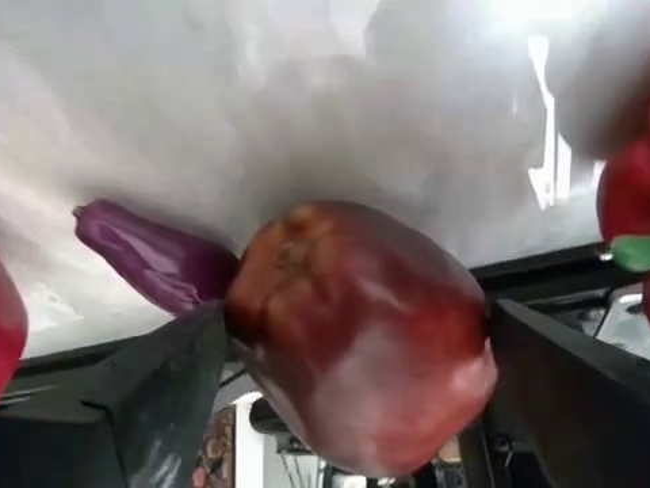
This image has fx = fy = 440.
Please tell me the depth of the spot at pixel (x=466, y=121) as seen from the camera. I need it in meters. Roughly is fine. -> 0.11
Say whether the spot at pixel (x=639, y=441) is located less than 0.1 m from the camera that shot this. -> Yes
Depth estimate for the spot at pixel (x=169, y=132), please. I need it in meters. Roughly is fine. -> 0.10
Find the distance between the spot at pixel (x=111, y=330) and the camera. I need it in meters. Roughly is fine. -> 0.20
